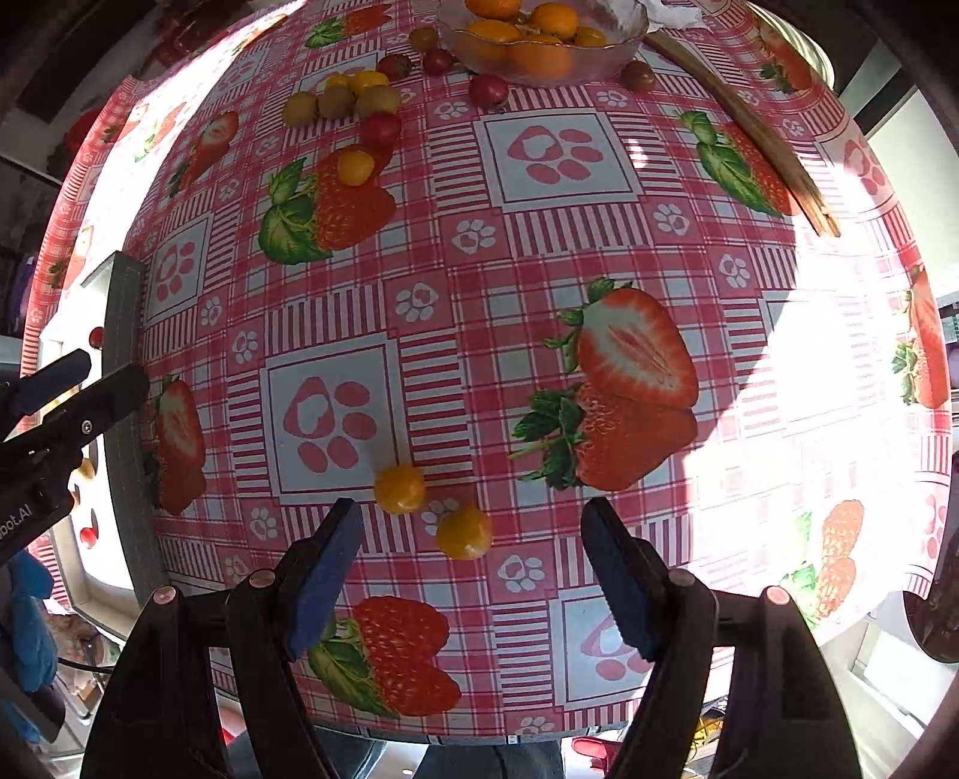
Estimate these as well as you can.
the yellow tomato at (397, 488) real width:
2.1 centimetres
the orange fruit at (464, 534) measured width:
2.1 centimetres
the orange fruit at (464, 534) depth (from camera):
13.4 centimetres
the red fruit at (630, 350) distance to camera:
14.5 centimetres
